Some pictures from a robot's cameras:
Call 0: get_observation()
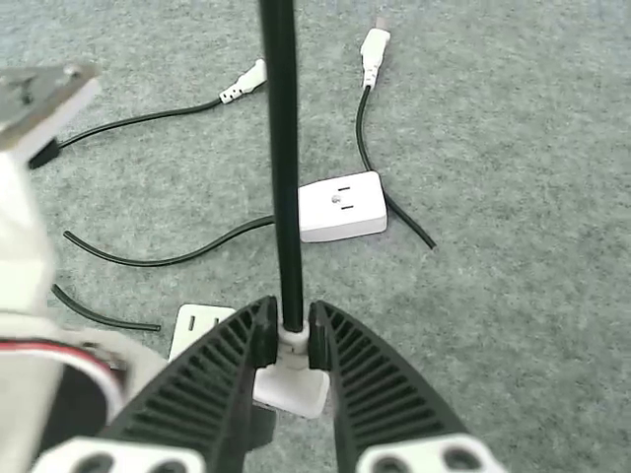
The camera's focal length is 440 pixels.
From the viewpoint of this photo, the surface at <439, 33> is 325 millimeters away.
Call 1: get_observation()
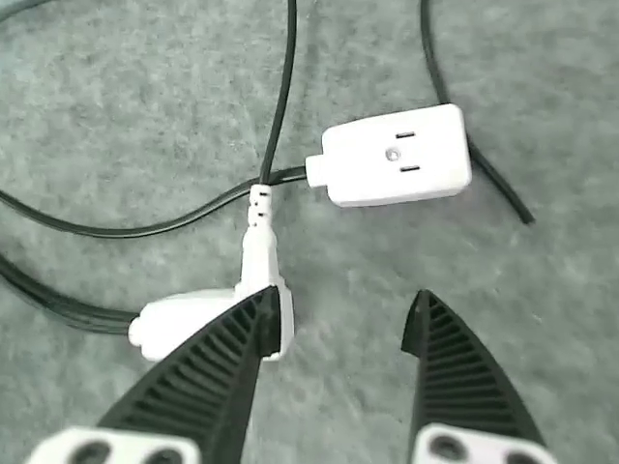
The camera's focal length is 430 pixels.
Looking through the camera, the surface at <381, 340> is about 168 millimeters away.
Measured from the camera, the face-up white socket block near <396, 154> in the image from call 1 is 156 millimeters away.
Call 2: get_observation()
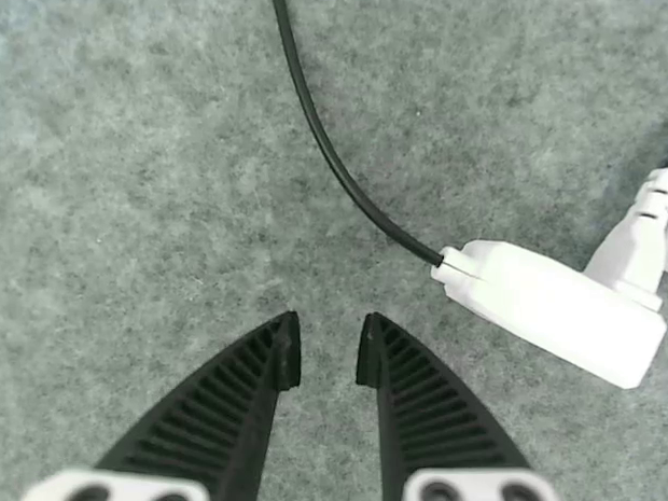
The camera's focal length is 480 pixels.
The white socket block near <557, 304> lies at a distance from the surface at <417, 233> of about 45 millimeters.
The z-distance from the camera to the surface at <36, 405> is 147 millimeters.
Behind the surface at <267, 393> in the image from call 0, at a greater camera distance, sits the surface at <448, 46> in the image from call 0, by 187 millimeters.
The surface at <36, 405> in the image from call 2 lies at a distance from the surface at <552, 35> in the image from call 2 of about 191 millimeters.
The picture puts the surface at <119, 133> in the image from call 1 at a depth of 188 millimeters.
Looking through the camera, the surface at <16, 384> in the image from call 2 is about 146 millimeters away.
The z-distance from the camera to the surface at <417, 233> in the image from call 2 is 149 millimeters.
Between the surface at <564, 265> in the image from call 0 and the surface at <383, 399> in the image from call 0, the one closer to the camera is the surface at <383, 399> in the image from call 0.
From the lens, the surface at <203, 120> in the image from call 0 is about 303 millimeters away.
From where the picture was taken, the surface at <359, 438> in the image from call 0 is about 82 millimeters away.
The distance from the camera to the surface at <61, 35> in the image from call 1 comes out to 196 millimeters.
